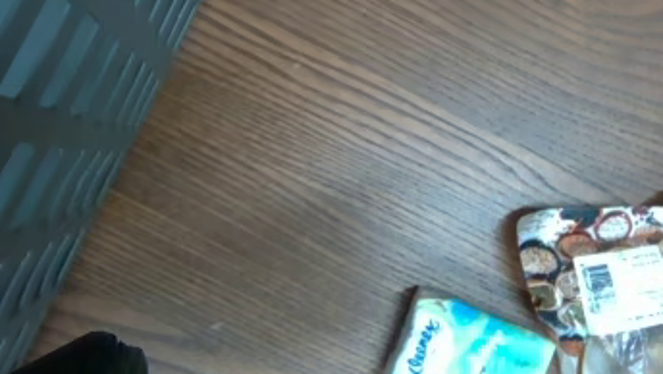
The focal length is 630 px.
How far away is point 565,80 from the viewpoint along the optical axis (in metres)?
0.339

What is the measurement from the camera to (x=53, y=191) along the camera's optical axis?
0.233m

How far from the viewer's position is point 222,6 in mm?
337

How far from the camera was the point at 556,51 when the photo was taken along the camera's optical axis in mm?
339

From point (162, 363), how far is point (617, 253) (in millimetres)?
238

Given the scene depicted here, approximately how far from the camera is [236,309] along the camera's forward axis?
337mm

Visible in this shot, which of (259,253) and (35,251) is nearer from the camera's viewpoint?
(35,251)

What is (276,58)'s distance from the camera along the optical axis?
33.8 cm

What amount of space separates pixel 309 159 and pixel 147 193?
8.3cm

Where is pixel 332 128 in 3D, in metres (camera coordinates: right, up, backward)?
(0.002, 0.032, -0.338)

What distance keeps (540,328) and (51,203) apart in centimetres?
24.6

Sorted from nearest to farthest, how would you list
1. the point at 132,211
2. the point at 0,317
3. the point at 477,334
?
the point at 0,317, the point at 477,334, the point at 132,211

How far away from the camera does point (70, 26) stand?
174mm

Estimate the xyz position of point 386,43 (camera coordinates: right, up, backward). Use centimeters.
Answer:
(3.0, 7.8, -33.8)

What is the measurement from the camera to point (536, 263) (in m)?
0.314

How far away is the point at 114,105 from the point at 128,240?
0.098 meters

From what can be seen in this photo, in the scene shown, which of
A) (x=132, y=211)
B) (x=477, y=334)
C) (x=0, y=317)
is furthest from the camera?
(x=132, y=211)

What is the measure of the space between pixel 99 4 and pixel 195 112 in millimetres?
151

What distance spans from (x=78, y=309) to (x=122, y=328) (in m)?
0.023

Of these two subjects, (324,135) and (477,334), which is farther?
(324,135)

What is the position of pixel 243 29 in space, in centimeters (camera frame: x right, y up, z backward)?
(-4.5, 8.3, -33.7)

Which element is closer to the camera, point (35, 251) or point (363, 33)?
point (35, 251)

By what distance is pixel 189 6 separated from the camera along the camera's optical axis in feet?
0.998
